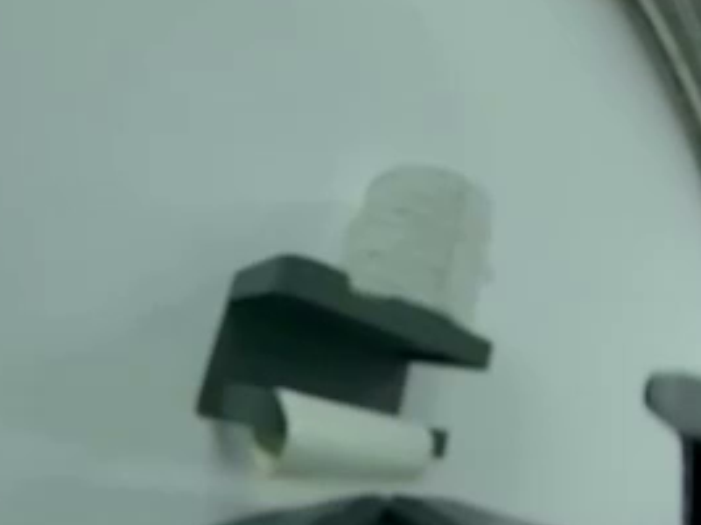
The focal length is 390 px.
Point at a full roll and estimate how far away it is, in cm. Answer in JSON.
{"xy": [421, 237], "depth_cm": 24.9}
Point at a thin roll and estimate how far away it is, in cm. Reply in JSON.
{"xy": [347, 447], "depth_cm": 21.6}
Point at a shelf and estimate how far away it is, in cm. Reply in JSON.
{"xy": [321, 342], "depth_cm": 29.3}
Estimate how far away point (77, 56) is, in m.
0.20
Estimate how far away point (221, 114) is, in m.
0.26
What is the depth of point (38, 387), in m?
0.18
